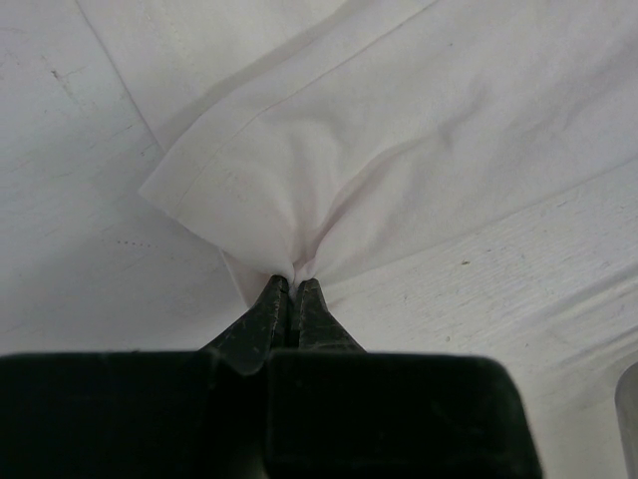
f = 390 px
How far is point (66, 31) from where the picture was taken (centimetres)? The depth is 13.0 cm.
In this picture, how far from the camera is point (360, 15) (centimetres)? It's roughly 13.7 cm from the lens.
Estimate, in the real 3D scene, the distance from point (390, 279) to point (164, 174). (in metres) About 0.107 m apart.
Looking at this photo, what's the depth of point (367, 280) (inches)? 7.1 in or so.
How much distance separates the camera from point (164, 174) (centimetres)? Point (164, 174) sits about 15.0 cm away.
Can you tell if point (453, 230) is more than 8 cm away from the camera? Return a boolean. true
